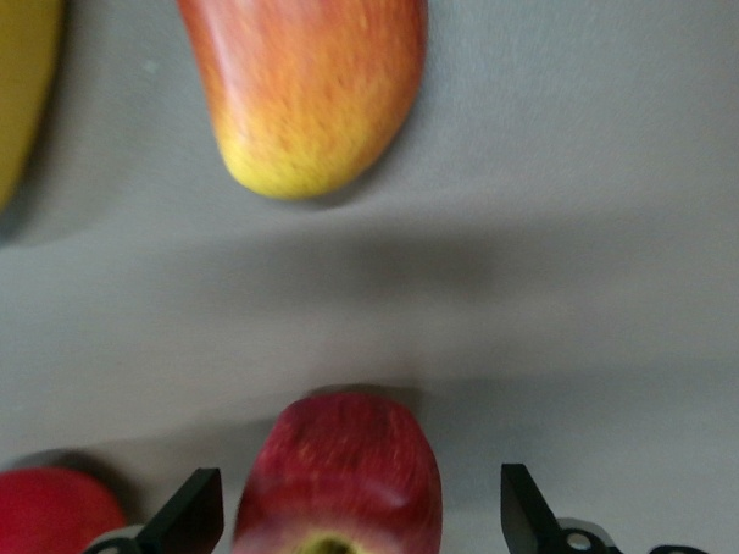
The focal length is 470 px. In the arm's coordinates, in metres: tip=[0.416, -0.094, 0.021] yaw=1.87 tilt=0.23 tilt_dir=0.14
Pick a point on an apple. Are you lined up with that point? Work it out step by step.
Apple: pixel (339, 509)
Going straight down, the gripper lands at: (364, 476)
Offset right in the image ≈ -0.003 m
Offset up in the image ≈ 0.013 m (measured in the arm's xy plane; from this camera angle, the point appears below the landing spot)
Image right, in the arm's axes = (cos(yaw), sin(yaw)) = (cos(1.87), sin(1.87)) = (-0.295, 0.956)
Image up, in the arm's axes = (-sin(yaw), cos(yaw)) = (-0.956, -0.295)
Move = offset right × image right + offset up × image up = -0.003 × (-0.295, 0.956) + 0.013 × (-0.956, -0.295) = (-0.012, -0.007) m
Goal = tip + move = (0.416, -0.094) + (-0.012, -0.007) = (0.404, -0.101) m
Distance to move = √((-0.012)² + (-0.007)²) = 0.014 m
Lined up (within 0.02 m)? 0.014 < 0.02, so yes
